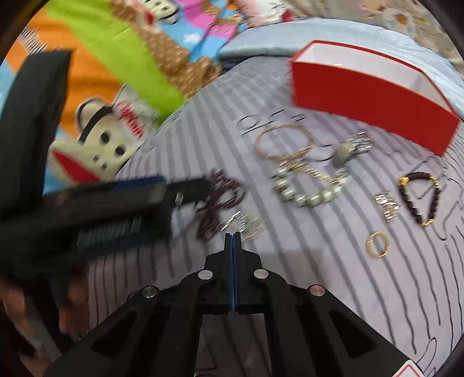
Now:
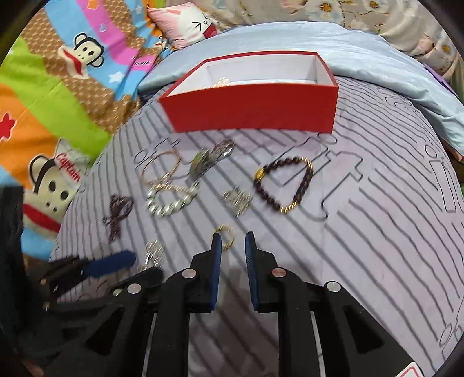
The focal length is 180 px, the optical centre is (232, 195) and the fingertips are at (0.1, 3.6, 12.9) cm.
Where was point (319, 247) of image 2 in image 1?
[441, 265]
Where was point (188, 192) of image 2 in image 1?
[338, 183]
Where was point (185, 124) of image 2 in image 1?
[311, 99]
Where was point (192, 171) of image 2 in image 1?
[339, 158]
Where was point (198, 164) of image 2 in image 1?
[349, 152]
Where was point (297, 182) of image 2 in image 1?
[428, 198]
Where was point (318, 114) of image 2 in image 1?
[437, 136]
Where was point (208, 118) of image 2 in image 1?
[338, 101]
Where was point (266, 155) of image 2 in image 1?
[403, 162]
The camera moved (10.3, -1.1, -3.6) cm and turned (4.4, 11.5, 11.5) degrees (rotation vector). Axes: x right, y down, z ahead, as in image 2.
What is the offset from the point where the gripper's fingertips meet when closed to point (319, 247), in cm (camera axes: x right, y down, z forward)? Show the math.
Same point in image 1: (441, 265)
Lens distortion: too large to triangulate
Depth by eye ≈ 12.8 cm
Right of the camera ≈ 6.9 cm
Down from the camera ≈ 4.2 cm
Offset = (right, down, depth) - fingertips = (6.9, 4.2, 12.8) - (0.1, 3.6, 12.9) = (6.8, 0.6, -0.1) cm
Is that point where the fingertips would close? no
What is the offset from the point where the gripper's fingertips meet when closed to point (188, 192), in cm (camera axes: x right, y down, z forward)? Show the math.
Same point in image 1: (338, 183)
Lens distortion: too large to triangulate
Depth by eye ≈ 18.5 cm
Right of the camera = (x - centre x) * depth / focal length = (188 - 232) * 18.5 / 180 = -4.5 cm
Down from the camera = (y - centre y) * depth / focal length = (192 - 195) * 18.5 / 180 = -0.3 cm
Offset = (right, down, depth) - fingertips = (-4.5, -0.3, 18.5) - (0.1, 3.6, 12.9) = (-4.6, -3.9, 5.6) cm
Is that point where the fingertips would close? no
